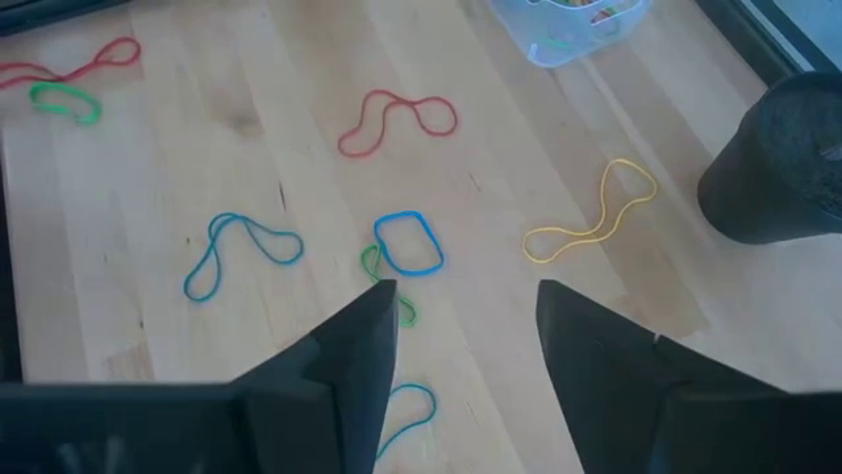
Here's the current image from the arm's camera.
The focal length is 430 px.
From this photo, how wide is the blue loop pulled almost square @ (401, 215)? 1.9 inches
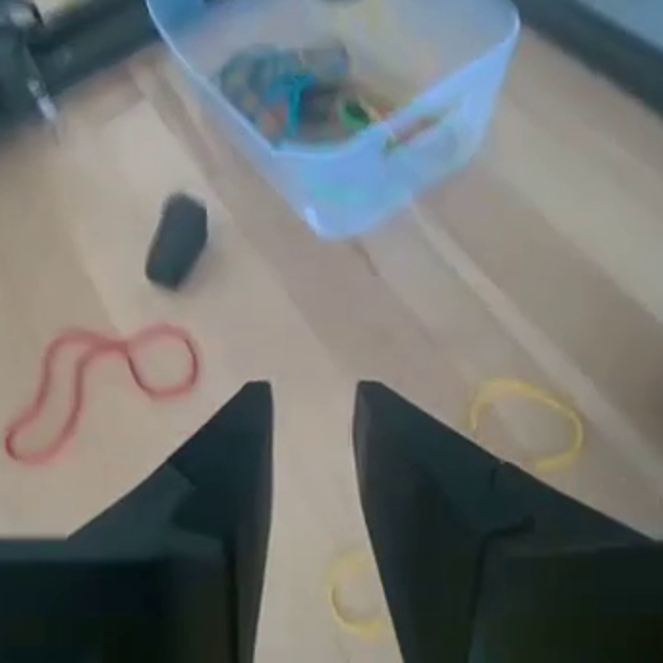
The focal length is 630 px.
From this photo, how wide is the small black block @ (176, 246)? 1.2 inches
